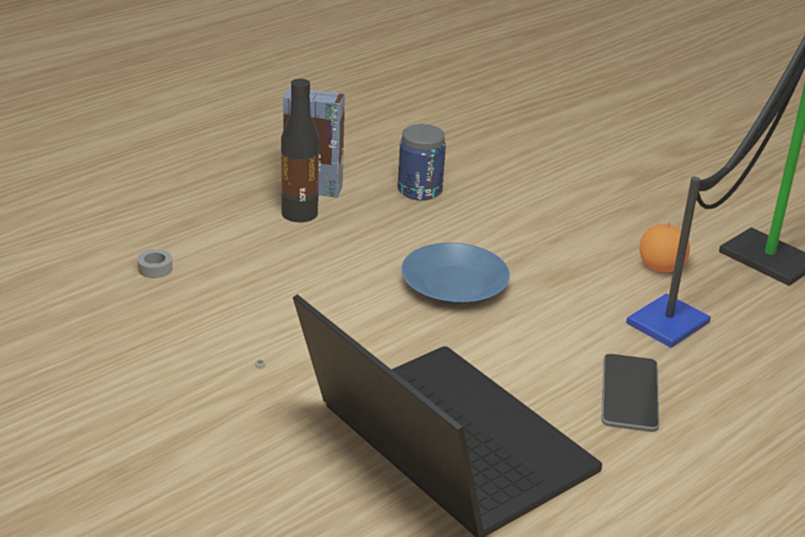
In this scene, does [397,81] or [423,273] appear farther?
[397,81]

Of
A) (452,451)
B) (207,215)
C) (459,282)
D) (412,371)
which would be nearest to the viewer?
(452,451)

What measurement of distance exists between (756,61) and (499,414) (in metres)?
1.36

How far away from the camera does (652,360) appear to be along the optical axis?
182.4 cm

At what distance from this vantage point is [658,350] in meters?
1.86

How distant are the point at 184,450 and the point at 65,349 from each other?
0.28 m

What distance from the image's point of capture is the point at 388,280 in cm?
197.6

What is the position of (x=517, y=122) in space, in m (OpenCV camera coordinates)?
(0.215, -0.271, 2.446)

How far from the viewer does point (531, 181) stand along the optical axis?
2258 mm

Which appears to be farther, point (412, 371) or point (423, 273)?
point (423, 273)

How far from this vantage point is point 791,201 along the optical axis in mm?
2242

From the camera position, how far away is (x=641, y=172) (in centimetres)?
230.5

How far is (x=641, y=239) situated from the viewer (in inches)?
79.59

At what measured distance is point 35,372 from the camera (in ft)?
5.73

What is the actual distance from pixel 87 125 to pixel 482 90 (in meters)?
0.76

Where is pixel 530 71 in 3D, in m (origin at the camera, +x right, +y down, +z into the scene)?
(0.257, -0.396, 2.644)

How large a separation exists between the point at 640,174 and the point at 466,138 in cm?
31.9

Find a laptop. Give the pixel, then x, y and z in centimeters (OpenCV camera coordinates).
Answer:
[435,443], at (3.7, 19.5, 146.6)
